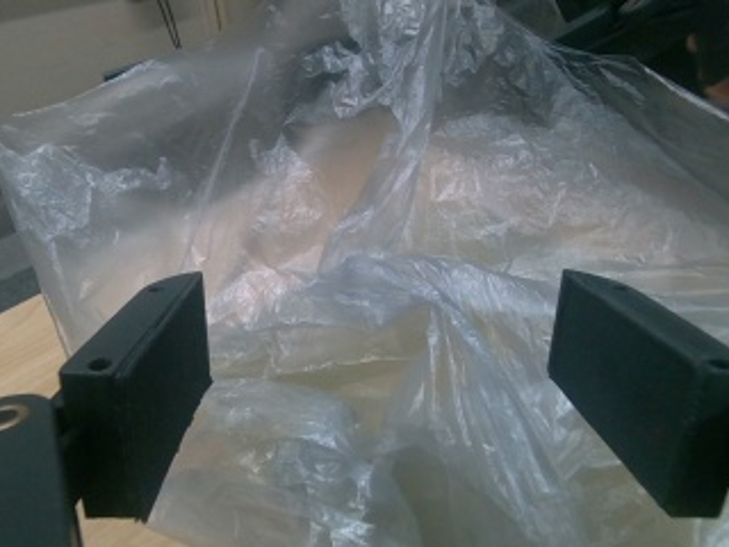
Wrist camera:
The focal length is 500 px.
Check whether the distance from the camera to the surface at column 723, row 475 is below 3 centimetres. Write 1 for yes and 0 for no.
0
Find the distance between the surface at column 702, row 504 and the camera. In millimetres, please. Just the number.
72
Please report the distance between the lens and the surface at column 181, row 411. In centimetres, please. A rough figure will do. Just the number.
8
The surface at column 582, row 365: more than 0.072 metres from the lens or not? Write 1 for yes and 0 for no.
1
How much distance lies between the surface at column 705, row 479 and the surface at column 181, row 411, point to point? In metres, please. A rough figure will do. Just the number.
0.08
